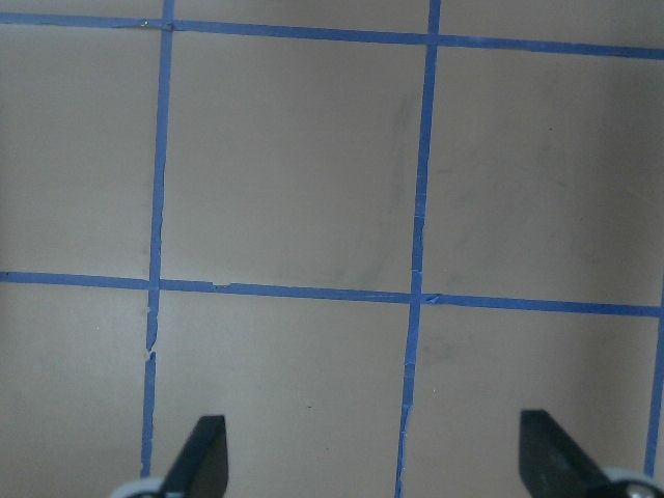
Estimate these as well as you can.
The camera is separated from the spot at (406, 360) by 17.9 inches.
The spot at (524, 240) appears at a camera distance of 17.6 inches.
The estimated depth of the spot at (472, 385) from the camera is 17.9 inches.
